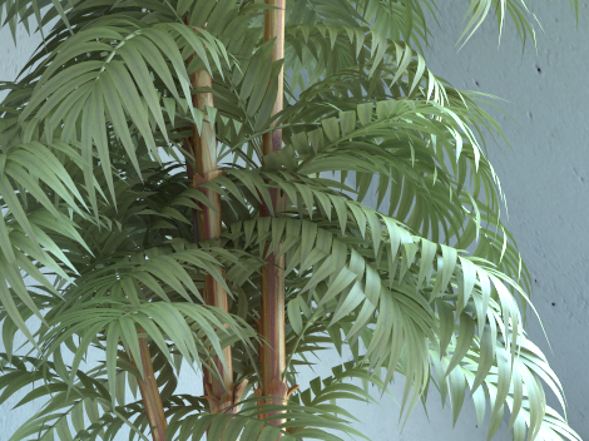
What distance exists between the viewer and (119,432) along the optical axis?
2.34 metres

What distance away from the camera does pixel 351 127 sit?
1223 mm

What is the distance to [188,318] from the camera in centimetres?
112

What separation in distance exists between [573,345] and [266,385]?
4.96 ft

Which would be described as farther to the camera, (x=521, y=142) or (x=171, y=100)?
(x=521, y=142)

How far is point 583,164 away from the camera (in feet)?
7.34

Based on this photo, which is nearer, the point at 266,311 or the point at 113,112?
the point at 113,112

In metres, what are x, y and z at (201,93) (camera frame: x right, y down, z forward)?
(-0.10, -0.14, 1.22)

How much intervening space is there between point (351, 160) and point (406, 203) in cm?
11

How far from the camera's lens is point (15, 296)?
1.16 m

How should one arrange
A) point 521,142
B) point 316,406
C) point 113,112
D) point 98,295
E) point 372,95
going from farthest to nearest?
point 521,142 → point 372,95 → point 316,406 → point 98,295 → point 113,112

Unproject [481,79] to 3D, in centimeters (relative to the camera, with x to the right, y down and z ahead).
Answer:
(38, -29, 228)

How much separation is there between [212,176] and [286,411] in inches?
11.1

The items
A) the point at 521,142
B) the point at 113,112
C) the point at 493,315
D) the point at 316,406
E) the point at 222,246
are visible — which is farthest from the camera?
the point at 521,142

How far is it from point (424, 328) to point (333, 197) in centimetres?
17

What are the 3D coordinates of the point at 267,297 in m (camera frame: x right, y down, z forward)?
(-0.03, 0.09, 1.27)

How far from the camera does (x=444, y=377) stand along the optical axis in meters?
1.08

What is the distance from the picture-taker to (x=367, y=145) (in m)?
1.27

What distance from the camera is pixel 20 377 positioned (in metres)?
1.19

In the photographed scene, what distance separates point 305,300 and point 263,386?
129 mm

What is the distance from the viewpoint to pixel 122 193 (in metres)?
1.26

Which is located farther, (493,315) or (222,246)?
(222,246)

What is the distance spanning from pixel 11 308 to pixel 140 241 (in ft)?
1.44
